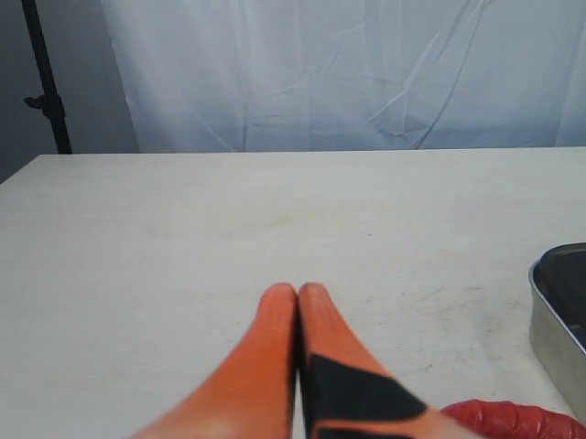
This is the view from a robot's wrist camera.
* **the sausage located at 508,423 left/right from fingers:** 0.12 m right.
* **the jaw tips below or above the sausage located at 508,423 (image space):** Above.
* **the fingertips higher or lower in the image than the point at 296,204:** Lower.
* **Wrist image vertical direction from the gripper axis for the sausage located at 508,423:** Down.
